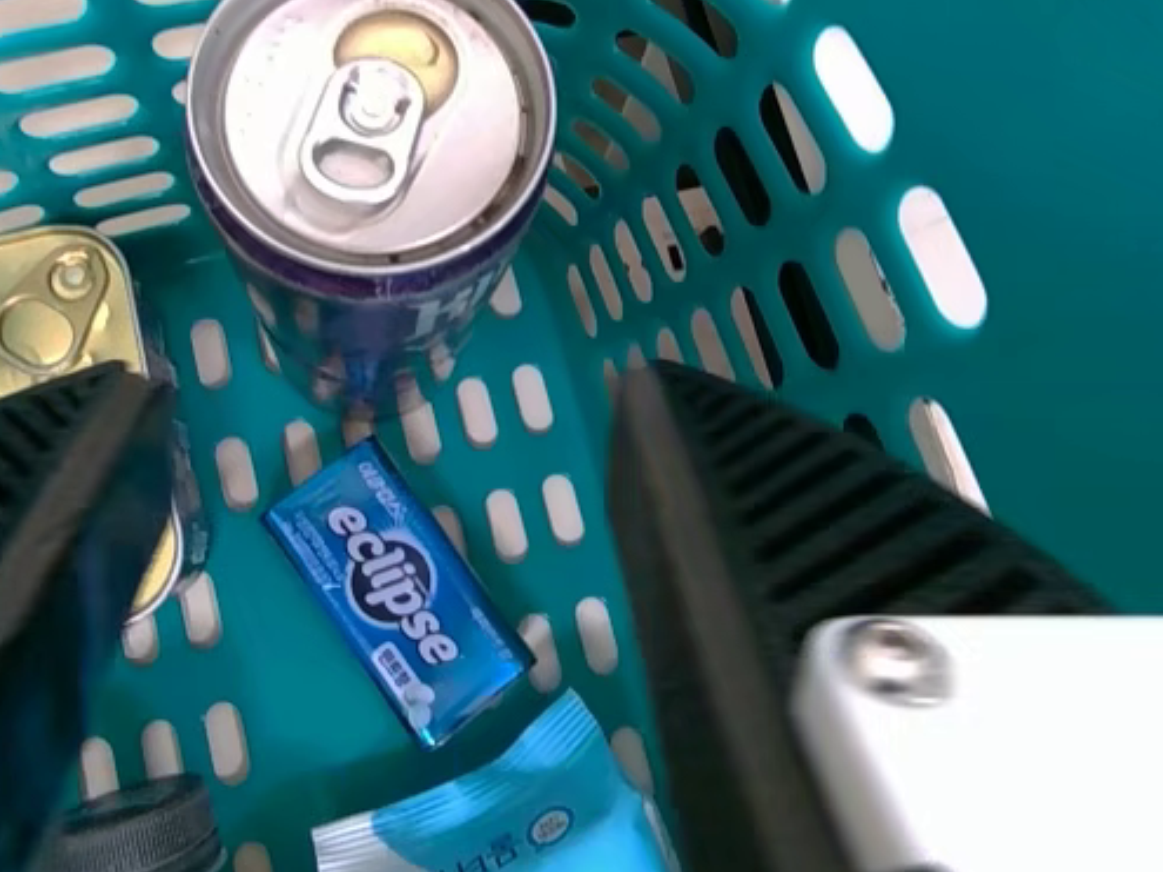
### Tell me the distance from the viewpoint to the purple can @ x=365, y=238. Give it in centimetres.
I'd estimate 13.4 centimetres.

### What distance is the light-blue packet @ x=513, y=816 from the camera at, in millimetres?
225 millimetres from the camera.

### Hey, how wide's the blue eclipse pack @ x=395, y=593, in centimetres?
I'd estimate 3.7 centimetres.

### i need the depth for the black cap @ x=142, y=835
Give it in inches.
About 7.9 inches from the camera.

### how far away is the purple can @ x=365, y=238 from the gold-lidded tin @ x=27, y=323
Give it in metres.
Close to 0.130 metres.

